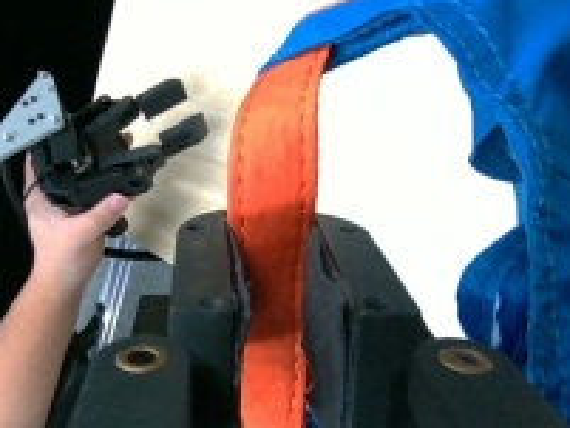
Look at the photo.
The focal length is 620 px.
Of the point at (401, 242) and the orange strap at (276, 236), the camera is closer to the orange strap at (276, 236).
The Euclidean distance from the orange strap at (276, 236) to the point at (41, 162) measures 37.7 centimetres.
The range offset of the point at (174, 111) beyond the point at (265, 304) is 46.0 centimetres.
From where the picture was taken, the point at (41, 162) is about 43.6 centimetres away.
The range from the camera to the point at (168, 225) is 56.8 centimetres.
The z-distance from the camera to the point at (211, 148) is 53.7 centimetres.
